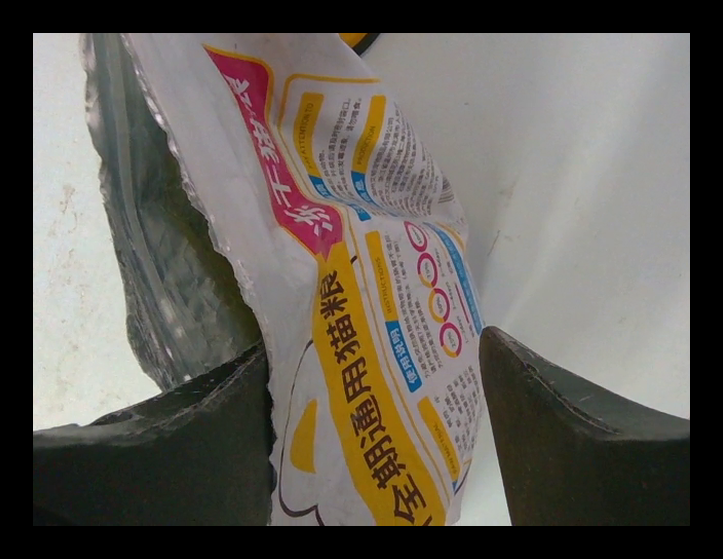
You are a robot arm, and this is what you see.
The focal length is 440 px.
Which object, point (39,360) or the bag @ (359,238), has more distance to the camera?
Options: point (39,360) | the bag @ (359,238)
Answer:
point (39,360)
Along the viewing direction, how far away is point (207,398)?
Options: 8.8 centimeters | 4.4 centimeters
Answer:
8.8 centimeters
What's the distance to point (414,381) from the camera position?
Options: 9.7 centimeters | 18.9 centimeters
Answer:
18.9 centimeters
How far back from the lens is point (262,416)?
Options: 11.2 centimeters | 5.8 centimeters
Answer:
11.2 centimeters
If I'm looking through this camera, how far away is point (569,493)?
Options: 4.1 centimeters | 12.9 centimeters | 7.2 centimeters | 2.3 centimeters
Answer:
7.2 centimeters
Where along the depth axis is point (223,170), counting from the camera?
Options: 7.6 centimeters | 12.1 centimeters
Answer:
12.1 centimeters
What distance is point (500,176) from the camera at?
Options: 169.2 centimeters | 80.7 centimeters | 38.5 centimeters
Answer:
38.5 centimeters
